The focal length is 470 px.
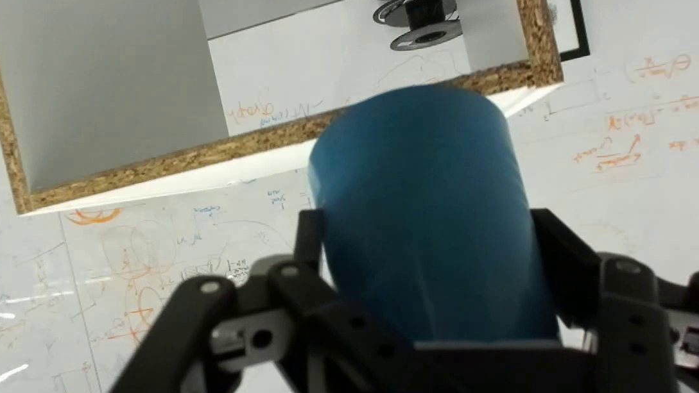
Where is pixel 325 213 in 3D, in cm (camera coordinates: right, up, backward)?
(-0.8, -0.5, -14.8)

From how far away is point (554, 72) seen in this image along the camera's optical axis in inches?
8.11

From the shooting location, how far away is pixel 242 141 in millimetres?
236

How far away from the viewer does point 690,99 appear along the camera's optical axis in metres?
1.13

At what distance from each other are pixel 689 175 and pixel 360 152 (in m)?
1.28

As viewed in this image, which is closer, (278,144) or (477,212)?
(477,212)

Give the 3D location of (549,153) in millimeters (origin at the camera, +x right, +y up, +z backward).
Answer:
(501, 109, -1202)

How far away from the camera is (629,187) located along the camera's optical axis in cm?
117.4

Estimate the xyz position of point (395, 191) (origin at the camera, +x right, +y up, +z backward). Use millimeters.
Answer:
(13, 1, -133)

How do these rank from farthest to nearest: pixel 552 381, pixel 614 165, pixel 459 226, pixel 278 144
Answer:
1. pixel 614 165
2. pixel 278 144
3. pixel 459 226
4. pixel 552 381

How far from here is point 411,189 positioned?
0.13m

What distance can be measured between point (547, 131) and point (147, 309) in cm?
112.4

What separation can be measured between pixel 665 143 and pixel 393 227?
4.156 feet

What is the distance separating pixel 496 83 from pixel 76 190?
0.758 feet

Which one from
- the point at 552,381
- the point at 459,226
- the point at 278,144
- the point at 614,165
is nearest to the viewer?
the point at 552,381

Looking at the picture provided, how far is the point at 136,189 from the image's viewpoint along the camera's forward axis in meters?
0.28

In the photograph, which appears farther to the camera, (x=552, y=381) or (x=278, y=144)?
(x=278, y=144)

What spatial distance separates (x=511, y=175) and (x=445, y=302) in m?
0.05

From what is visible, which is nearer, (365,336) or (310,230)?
(365,336)

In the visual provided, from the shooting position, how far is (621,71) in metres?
1.15

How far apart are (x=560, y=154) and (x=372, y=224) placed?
119.0 cm

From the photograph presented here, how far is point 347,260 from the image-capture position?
5.41 inches

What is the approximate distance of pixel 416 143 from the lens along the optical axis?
0.14 m
